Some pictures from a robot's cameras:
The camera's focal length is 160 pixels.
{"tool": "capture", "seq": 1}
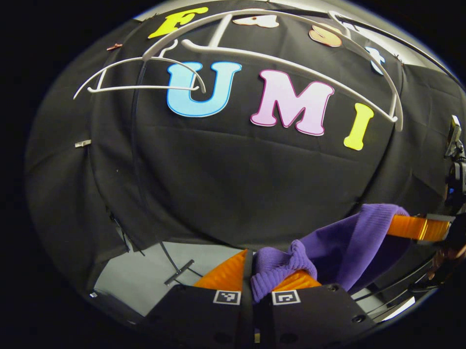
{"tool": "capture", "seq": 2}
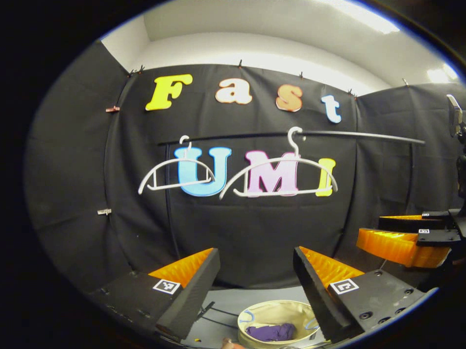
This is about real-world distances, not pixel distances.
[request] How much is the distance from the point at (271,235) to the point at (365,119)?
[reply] ~126.0 centimeters
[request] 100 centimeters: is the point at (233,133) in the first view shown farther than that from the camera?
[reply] nope
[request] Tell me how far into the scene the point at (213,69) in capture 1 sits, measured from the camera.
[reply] ~52.7 centimeters
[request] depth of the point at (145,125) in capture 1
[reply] ~64.1 centimeters
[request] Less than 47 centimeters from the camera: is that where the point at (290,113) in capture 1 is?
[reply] nope
